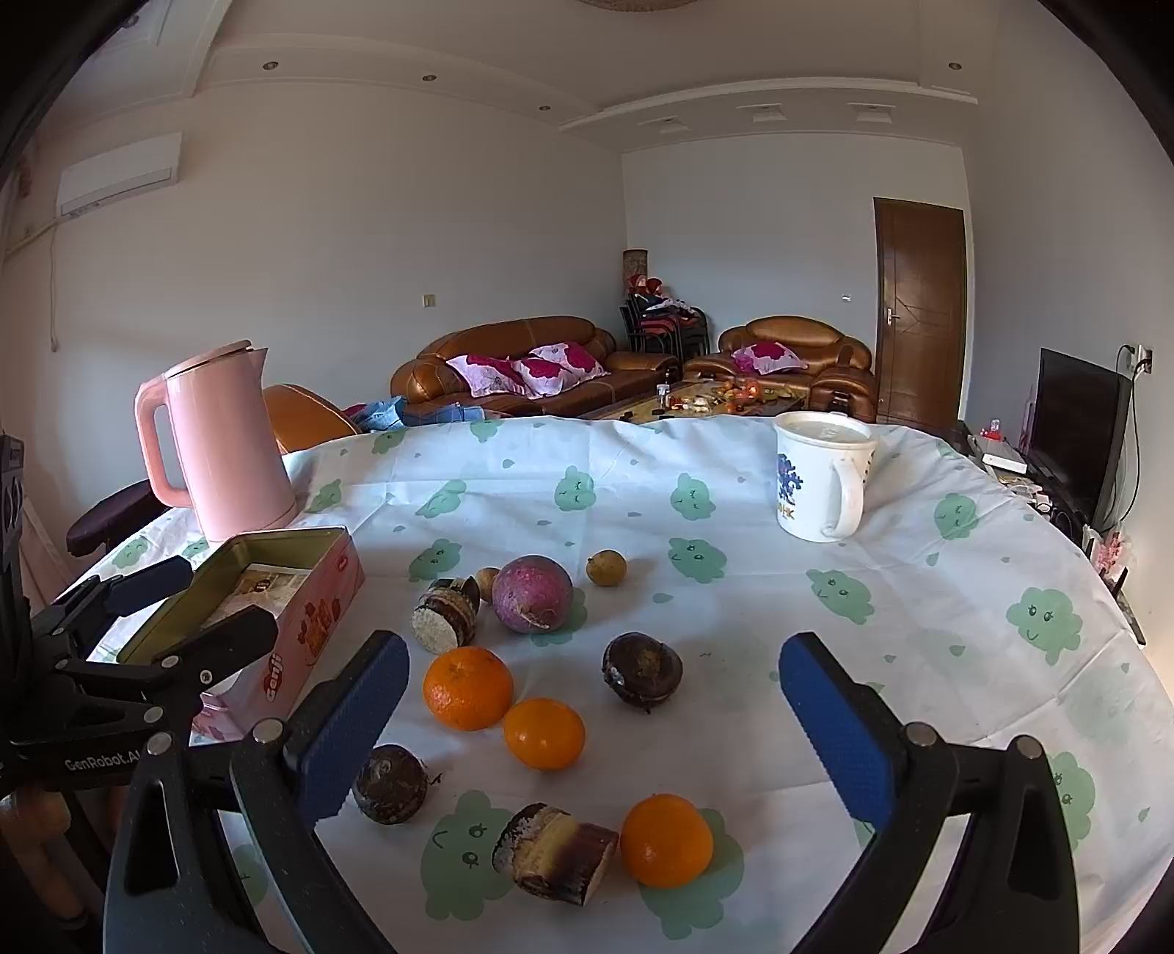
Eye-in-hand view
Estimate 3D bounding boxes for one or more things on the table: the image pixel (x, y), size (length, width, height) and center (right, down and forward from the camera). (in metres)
1. orange fruit: [544, 734]; [0.037, 0.028, 0.029]; [-0.019, 0.123, 0.184] m
2. dark brown water chestnut: [644, 671]; [0.038, 0.034, 0.027]; [0.029, 0.105, 0.220] m

